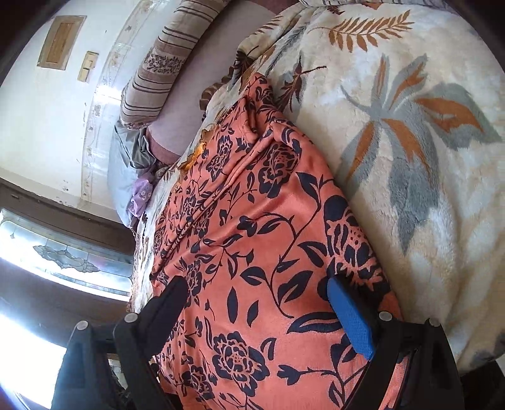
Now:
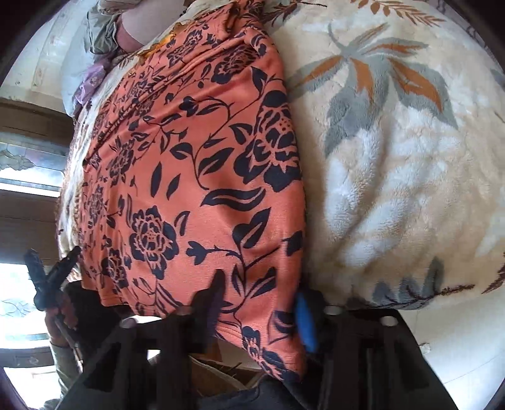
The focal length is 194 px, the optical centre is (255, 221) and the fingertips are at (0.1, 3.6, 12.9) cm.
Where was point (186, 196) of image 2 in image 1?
[269, 324]
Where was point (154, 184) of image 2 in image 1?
[231, 310]
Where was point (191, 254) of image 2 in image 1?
[283, 375]
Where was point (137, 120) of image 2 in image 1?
[197, 242]
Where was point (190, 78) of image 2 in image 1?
[237, 190]
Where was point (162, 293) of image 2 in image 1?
[253, 407]
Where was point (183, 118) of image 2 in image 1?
[245, 238]
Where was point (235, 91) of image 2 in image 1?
[290, 203]
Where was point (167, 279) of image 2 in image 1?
[258, 396]
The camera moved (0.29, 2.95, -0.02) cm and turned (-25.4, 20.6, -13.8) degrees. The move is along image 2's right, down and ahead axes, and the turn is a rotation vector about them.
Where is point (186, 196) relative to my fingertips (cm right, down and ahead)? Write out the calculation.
In image 1: (269, 324)
Lens distortion: too large to triangulate
Depth by eye ≈ 14.9 cm
Right of the camera ≈ -5.7 cm
Down from the camera ≈ -2.1 cm
Offset = (right, down, depth) - fingertips = (-5.7, -2.1, 14.9) - (0.1, 3.6, 12.9) = (-5.8, -5.7, 2.0) cm
Between the fingers? no
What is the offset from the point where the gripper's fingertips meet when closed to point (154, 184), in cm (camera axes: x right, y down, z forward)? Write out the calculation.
In image 1: (231, 310)
Lens distortion: too large to triangulate
Depth by eye ≈ 17.0 cm
Right of the camera ≈ -10.0 cm
Down from the camera ≈ -3.6 cm
Offset = (right, down, depth) - fingertips = (-10.0, -3.6, 17.0) - (0.1, 3.6, 12.9) = (-10.1, -7.2, 4.1) cm
Between the fingers? no
